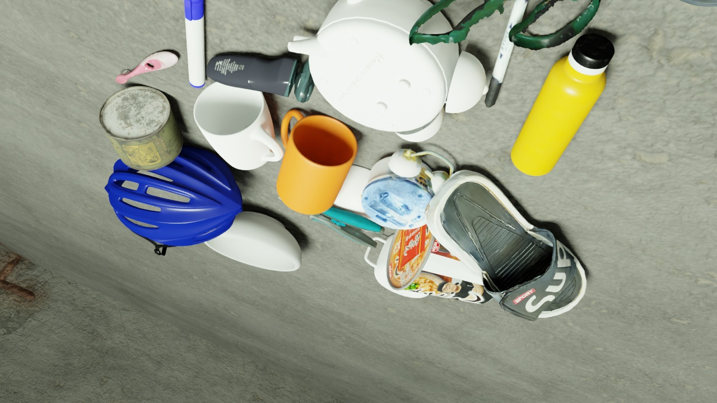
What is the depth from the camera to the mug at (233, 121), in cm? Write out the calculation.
Edges: (217, 82), (247, 170)
True size across the view ≈ 11.1 cm
Size in pixels = √((247 − 217)² + (170 − 82)²) = 93 px
Focal length ≈ 510 px
Distance from the camera = focal length × true size ÷ size in pixels = 510 × 11.1 ÷ 93 = 60.9 cm
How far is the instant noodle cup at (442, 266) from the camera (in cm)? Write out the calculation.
Edges: (401, 229), (474, 303)
True size across the view ≈ 13.5 cm
Size in pixels = √((474 − 401)² + (303 − 229)²) = 104 px
Distance from the camera = focal length × true size ÷ size in pixels = 510 × 13.5 ÷ 104 = 66.2 cm
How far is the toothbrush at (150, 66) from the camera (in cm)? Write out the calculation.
Edges: (115, 78), (178, 56)
True size across the view ≈ 8.2 cm
Size in pixels = √((178 − 115)² + (78 − 56)²) = 67 px
Distance from the camera = focal length × true size ÷ size in pixels = 510 × 8.2 ÷ 67 = 62.4 cm
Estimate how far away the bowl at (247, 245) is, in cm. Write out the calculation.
Edges: (211, 239), (298, 268)
True size across the view ≈ 16.2 cm
Size in pixels = √((298 − 211)² + (268 − 239)²) = 92 px
Distance from the camera = focal length × true size ÷ size in pixels = 510 × 16.2 ÷ 92 = 89.8 cm
